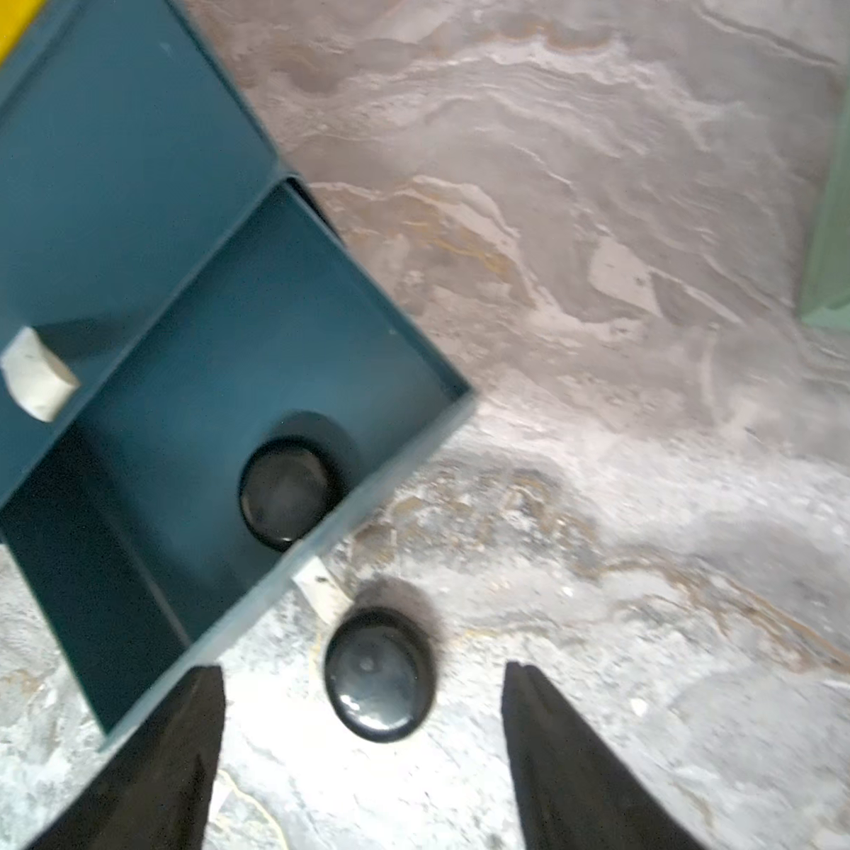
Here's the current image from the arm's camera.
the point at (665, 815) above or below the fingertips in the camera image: below
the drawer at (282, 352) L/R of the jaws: left
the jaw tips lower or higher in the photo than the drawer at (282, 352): lower
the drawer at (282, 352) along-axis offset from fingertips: 6 inches
